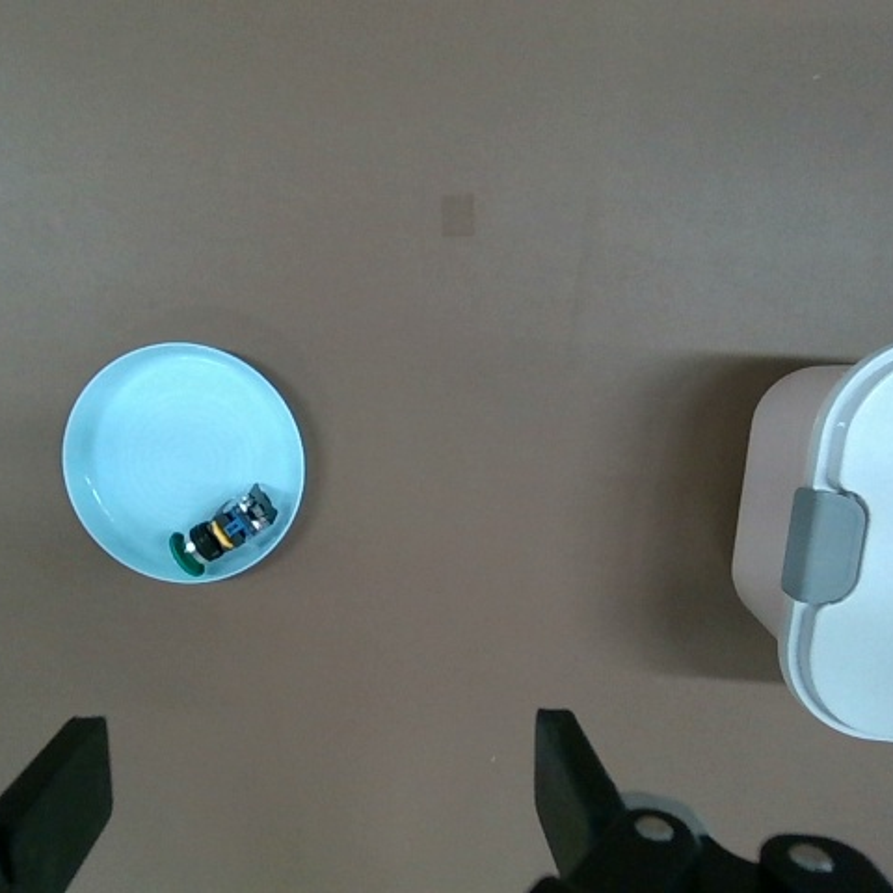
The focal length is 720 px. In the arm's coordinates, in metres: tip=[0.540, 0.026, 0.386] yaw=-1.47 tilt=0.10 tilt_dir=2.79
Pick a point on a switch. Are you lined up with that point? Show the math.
Switch: pixel (227, 531)
Where the gripper would land: (382, 441)
Error right in the image ≈ -0.113 m
Error up in the image ≈ -0.058 m
Image right, in the arm's axes = (cos(yaw), sin(yaw)) = (cos(-1.47), sin(-1.47)) = (0.101, -0.995)
Image up, in the arm's axes = (-sin(yaw), cos(yaw)) = (0.995, 0.101)
Move = error right × image right + error up × image up = -0.113 × (0.101, -0.995) + (-0.058) × (0.995, 0.101) = (-0.069, 0.107) m
New position = tip + move = (0.540, 0.026) + (-0.069, 0.107) = (0.471, 0.133) m
Length of the move = √((-0.069)² + 0.107²) = 0.127 m
Lined up (within 0.02 m)? 0.127 ≥ 0.02, so no
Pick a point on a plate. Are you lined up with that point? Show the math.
Plate: pixel (162, 439)
Where the gripper would land: (382, 441)
Error right in the image ≈ -0.169 m
Error up in the image ≈ 0.004 m
Image right, in the arm's axes = (cos(yaw), sin(yaw)) = (cos(-1.47), sin(-1.47)) = (0.101, -0.995)
Image up, in the arm's axes = (-sin(yaw), cos(yaw)) = (0.995, 0.101)
Move = error right × image right + error up × image up = -0.169 × (0.101, -0.995) + 0.004 × (0.995, 0.101) = (-0.013, 0.169) m
New position = tip + move = (0.540, 0.026) + (-0.013, 0.169) = (0.527, 0.195) m
Length of the move = √((-0.013)² + 0.169²) = 0.169 m
Lined up (within 0.02 m)? 0.169 ≥ 0.02, so no
